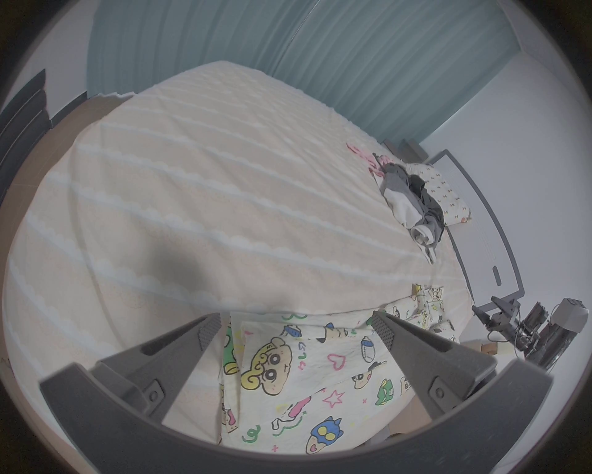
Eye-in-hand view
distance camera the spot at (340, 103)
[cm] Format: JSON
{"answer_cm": 107}

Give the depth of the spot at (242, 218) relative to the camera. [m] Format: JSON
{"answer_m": 0.21}

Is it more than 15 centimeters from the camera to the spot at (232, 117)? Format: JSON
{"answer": true}

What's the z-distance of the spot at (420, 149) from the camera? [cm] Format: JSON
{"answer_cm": 133}

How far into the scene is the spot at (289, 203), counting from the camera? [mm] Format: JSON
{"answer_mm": 265}

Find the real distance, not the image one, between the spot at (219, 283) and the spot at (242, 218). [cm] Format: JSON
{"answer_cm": 9}

